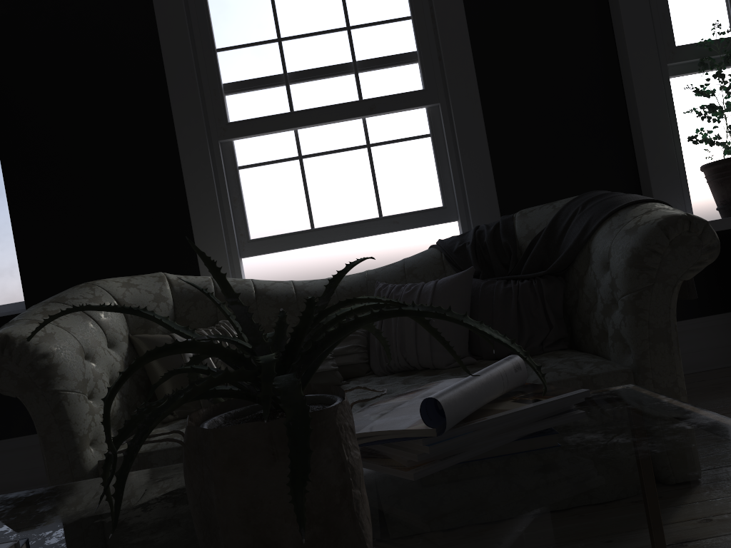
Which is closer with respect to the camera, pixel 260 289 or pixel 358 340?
pixel 358 340

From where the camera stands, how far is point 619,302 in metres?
2.38

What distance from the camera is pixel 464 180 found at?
3823mm

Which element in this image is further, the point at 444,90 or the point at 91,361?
the point at 444,90

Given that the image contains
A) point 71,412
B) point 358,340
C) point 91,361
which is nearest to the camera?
point 71,412

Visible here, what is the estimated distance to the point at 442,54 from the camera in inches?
151

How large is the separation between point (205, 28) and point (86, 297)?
192 centimetres

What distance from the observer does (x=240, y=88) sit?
386 centimetres

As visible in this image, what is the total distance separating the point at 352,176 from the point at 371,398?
329 cm

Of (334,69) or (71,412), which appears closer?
(71,412)

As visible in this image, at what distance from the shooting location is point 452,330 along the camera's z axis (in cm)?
284

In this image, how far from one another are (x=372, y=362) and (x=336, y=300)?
16.2 inches

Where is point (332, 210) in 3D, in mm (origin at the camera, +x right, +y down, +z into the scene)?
(-206, -470, 3920)

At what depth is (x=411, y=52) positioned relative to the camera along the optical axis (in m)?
3.87

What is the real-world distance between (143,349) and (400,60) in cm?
230

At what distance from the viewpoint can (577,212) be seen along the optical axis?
288 centimetres

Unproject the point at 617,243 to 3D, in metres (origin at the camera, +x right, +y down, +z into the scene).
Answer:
(0.98, -0.17, 2.46)

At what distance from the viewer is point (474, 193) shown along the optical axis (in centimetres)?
382

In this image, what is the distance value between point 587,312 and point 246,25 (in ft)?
8.70

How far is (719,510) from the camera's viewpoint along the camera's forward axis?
27.2 inches

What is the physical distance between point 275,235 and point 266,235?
0.07 metres

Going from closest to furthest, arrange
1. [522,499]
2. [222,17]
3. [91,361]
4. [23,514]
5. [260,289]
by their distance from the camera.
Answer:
[522,499] → [23,514] → [91,361] → [260,289] → [222,17]

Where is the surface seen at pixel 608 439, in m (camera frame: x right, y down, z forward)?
(0.39, 0.24, 1.01)
